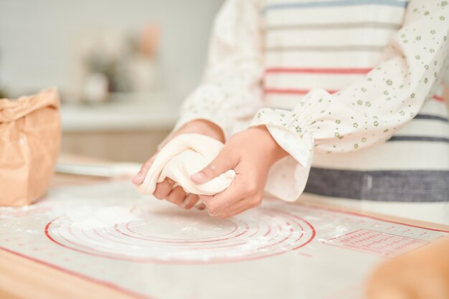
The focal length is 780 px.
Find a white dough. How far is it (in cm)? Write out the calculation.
Pixel: (186, 165)
Edges: (148, 171), (232, 170)
Span in pixels = sqrt((232 - 148)^2 + (171 - 170)^2) = 84 px
True span: about 9.7 cm
Depth = focal length * true span / span in pixels = 780 * 9.7 / 84 = 90.1 cm
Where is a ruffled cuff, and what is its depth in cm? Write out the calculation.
Pixel: (293, 143)
Edges: (282, 198), (309, 92)
Span in pixels = sqrt((309 - 282)^2 + (198 - 92)^2) = 109 px
True span: about 12.9 cm
Depth = focal length * true span / span in pixels = 780 * 12.9 / 109 = 92.3 cm
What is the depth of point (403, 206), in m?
1.050
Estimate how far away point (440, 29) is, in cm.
96.0
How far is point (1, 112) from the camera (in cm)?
97.9
